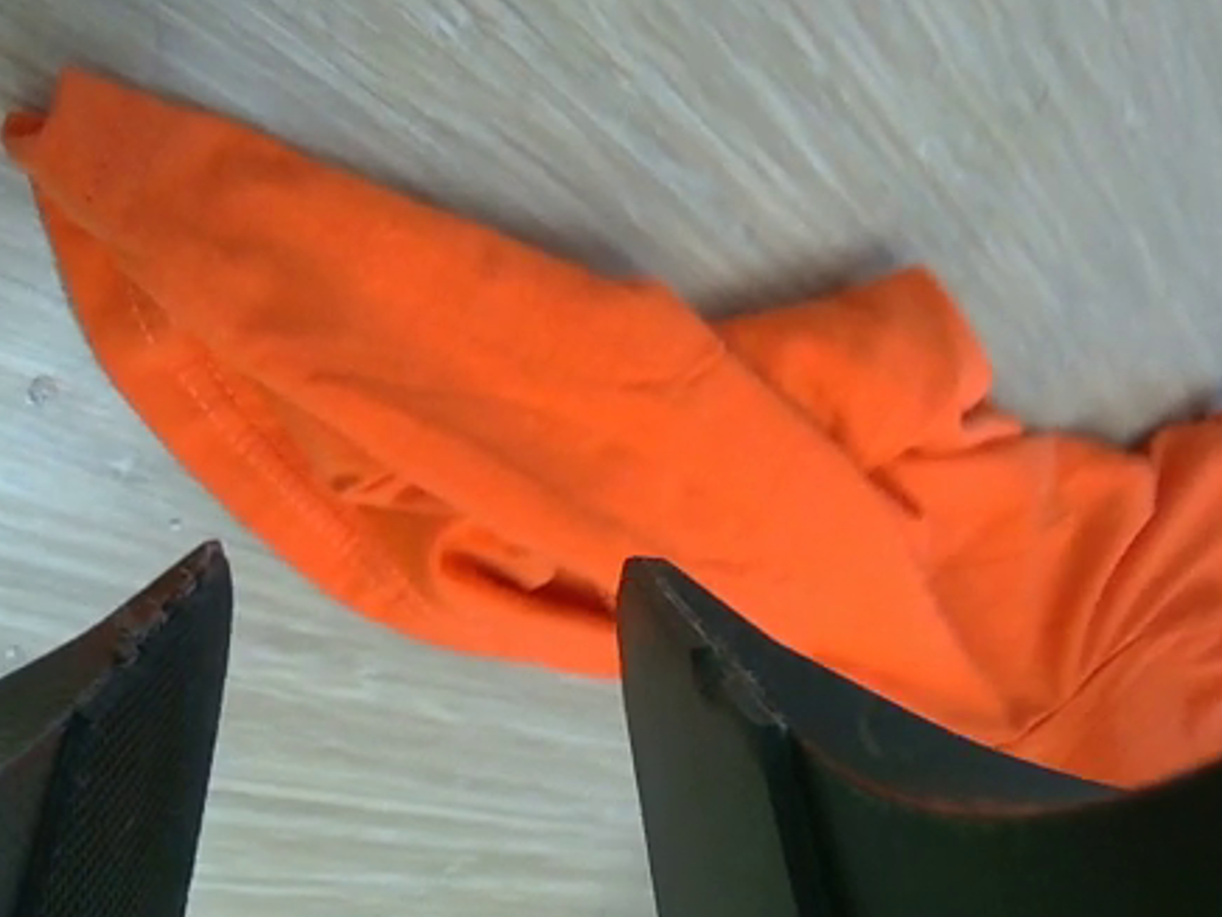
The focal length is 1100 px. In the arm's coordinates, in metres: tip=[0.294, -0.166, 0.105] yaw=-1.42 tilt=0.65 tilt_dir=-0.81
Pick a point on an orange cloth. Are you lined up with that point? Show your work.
Orange cloth: at (458, 422)
Spot straight below the gripper: (193, 352)
Error right in the image ≈ 0.048 m
Error up in the image ≈ -0.019 m
Image right, in the arm's axes = (cos(yaw), sin(yaw)) = (cos(-1.42), sin(-1.42)) = (0.150, -0.989)
Image up, in the arm's axes = (-sin(yaw), cos(yaw)) = (0.989, 0.150)
Move = error right × image right + error up × image up = 0.048 × (0.150, -0.989) + (-0.019) × (0.989, 0.150) = (-0.012, -0.050) m
Goal = tip + move = (0.294, -0.166) + (-0.012, -0.050) = (0.282, -0.216) m
Length of the move = √((-0.012)² + (-0.050)²) = 0.051 m
Lined up (within 0.02 m)? 0.051 ≥ 0.02, so no
